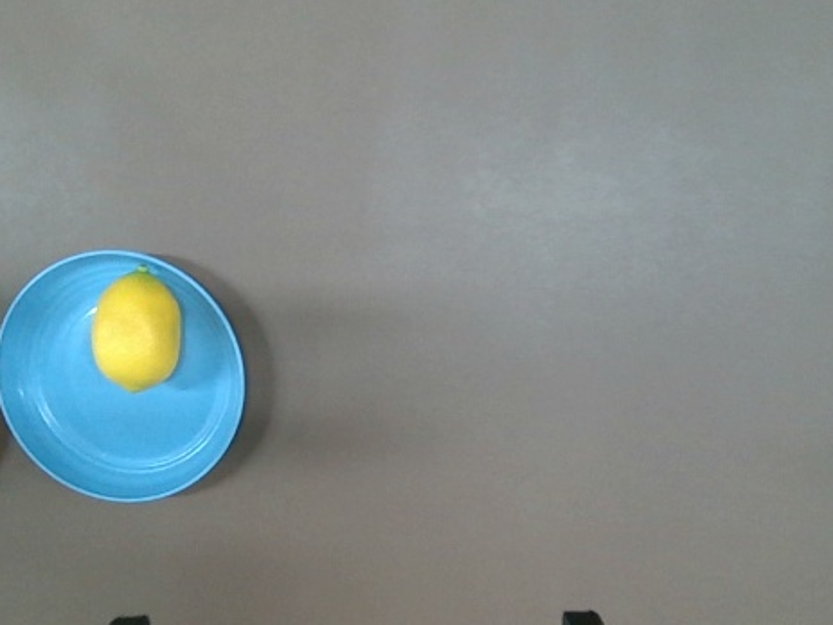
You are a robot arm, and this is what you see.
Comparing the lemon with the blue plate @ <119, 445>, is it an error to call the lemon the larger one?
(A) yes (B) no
(A)

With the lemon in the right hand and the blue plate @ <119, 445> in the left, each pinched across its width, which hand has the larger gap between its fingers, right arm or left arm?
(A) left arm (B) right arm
(A)

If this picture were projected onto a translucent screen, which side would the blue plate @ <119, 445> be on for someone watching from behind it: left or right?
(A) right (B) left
(A)

